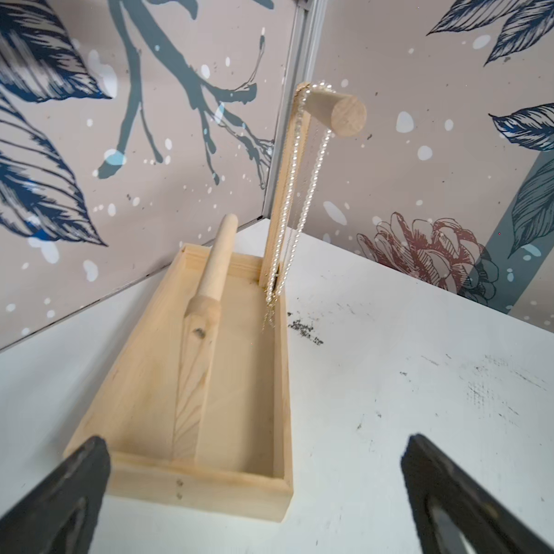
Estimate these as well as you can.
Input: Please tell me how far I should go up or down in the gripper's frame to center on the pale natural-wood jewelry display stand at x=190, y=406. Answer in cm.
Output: 6.1 centimeters down.
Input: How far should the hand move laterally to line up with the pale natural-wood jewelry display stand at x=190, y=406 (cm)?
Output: 3.8 centimeters left.
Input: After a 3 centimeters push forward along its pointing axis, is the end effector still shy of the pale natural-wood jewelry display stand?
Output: Yes.
